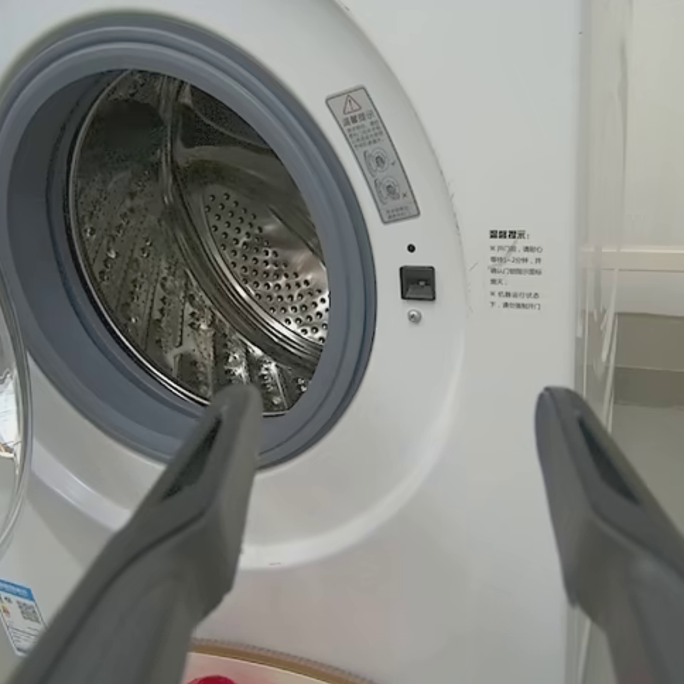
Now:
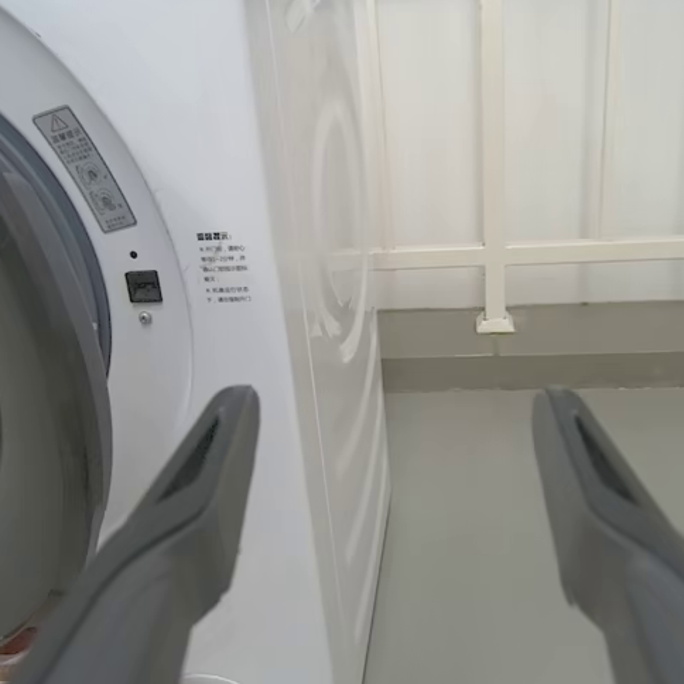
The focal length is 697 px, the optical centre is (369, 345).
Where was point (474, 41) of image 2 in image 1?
out of view
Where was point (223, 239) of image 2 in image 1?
[519, 238]
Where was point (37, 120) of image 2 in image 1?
[330, 102]
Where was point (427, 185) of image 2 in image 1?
[663, 180]
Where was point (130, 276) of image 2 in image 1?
[404, 270]
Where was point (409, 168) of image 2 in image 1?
[644, 161]
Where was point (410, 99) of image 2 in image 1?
[654, 86]
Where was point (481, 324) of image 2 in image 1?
out of view
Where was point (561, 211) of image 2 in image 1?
out of view
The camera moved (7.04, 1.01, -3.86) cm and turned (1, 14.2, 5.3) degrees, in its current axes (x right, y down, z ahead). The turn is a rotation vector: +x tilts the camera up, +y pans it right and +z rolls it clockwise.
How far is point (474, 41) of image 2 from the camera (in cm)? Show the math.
Match in image 1: out of view, so can't triangulate
Estimated depth ≈ 135.9 cm
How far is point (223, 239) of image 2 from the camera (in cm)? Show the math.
Match in image 1: (519, 238)
Lens distortion: small
Without the rotation = (519, 238) rotated by (-1, -14.2, -5.3) degrees = (334, 247)
Parallax in x = 334 − 223 = 111 px
Pixels from centre = 334 − 369 = -35 px
Depth = (focal length × move right − pixels from centre × move ahead) / parallax = (697 × 7.04 − (-35) × (-3.86)) / 111 = (4906.88 − 135.1) / 111 = 4771.78 / 111 = 43.0 cm
